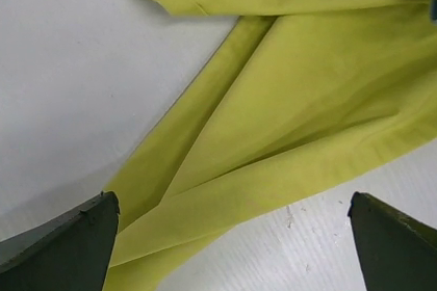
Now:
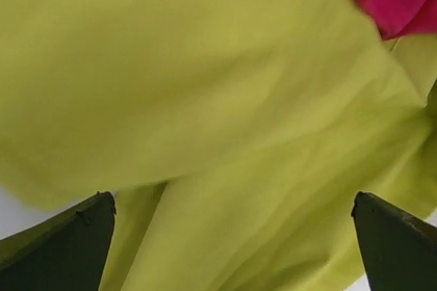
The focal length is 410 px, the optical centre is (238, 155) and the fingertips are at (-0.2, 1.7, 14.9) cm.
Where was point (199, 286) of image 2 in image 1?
[279, 120]
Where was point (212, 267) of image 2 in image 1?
[292, 108]
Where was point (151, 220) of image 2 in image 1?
[251, 55]
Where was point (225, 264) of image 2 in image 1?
[302, 108]
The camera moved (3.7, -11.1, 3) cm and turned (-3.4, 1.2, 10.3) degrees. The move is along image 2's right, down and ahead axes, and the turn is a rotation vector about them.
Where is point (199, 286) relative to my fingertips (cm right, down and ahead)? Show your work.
Same point in image 1: (279, 120)
Lens distortion: small
Corrected for the turn = (279, 120) rotated by (3.4, -1.2, -10.3) degrees = (262, 89)
Parallax in y = 89 − 286 = -197 px
Pixels from centre = 89 − 155 = -66 px
Depth = (focal length × move down − pixels from centre × move ahead) ÷ parallax = (410 × (-11.1) − (-66) × 3) ÷ (-197) = (-4551 − (-198)) ÷ (-197) = -4353 ÷ (-197) = 22.1 cm
Right of the camera = (x − centre x) × depth ÷ focal length = (199 − 238) × 22.1 ÷ 410 = -2.1 cm
Down from the camera = (y − centre y) × depth ÷ focal length = (286 − 155) × 22.1 ÷ 410 = 7.1 cm
From the fingertips = (right, down, depth) − fingertips = (-2.1, 7.1, 22.1) − (-0.2, 1.7, 14.9) = (-1.9, 5.4, 7.2) cm
Would the fingertips close on that exact spot? no
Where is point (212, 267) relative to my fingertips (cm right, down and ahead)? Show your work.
Same point in image 1: (292, 108)
Lens distortion: small
Corrected for the turn = (292, 108) rotated by (3.4, -1.2, -10.3) degrees = (272, 75)
Parallax in y = 75 − 267 = -192 px
Pixels from centre = 75 − 155 = -80 px
Depth = (focal length × move down − pixels from centre × move ahead) ÷ parallax = (410 × (-11.1) − (-80) × 3) ÷ (-192) = (-4551 − (-240)) ÷ (-192) = -4311 ÷ (-192) = 22.5 cm
Right of the camera = (x − centre x) × depth ÷ focal length = (212 − 238) × 22.5 ÷ 410 = -1.4 cm
Down from the camera = (y − centre y) × depth ÷ focal length = (267 − 155) × 22.5 ÷ 410 = 6.1 cm
From the fingertips = (right, down, depth) − fingertips = (-1.4, 6.1, 22.5) − (-0.2, 1.7, 14.9) = (-1.2, 4.4, 7.6) cm
Would the fingertips close on that exact spot? no
